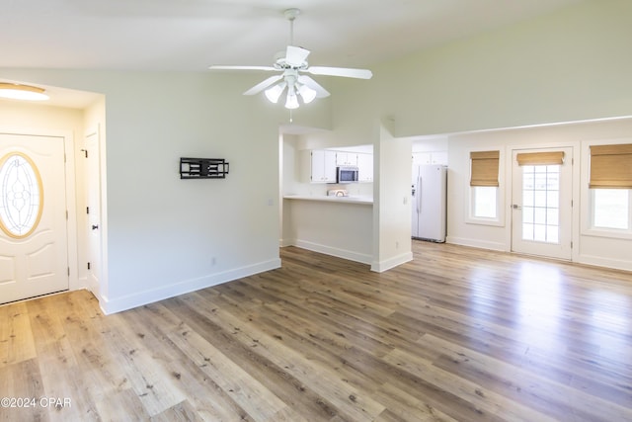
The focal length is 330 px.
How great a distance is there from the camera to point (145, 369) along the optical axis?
2.62 metres

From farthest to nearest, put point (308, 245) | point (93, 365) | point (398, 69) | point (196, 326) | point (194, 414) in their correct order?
1. point (308, 245)
2. point (398, 69)
3. point (196, 326)
4. point (93, 365)
5. point (194, 414)

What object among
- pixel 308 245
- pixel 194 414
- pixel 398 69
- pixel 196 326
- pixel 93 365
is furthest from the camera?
pixel 308 245

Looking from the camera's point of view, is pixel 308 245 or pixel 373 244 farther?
pixel 308 245

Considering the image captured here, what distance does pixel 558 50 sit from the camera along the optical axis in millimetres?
3707

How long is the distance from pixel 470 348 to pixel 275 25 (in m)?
3.37

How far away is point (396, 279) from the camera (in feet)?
16.0

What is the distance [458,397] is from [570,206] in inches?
201

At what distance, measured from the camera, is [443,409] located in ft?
7.04

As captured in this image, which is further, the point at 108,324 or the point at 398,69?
the point at 398,69

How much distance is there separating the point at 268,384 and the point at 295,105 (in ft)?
7.57

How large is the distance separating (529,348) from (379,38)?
3594 millimetres

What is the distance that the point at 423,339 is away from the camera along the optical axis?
307cm

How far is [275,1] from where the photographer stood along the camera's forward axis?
2.48 metres

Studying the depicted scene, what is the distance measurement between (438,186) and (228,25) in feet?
19.4

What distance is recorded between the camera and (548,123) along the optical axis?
12.5ft

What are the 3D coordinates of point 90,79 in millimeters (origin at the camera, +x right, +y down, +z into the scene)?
(-2367, -1378, 3418)

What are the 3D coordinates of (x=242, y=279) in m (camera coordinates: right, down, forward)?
(-1.09, 1.01, 4.84)

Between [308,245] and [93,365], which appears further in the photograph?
[308,245]

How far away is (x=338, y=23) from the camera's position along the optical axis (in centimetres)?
316

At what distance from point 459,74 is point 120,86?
426cm

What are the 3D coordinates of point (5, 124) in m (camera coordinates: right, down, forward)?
(-3.60, -1.01, 3.77)

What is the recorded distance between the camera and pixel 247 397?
2.28 meters
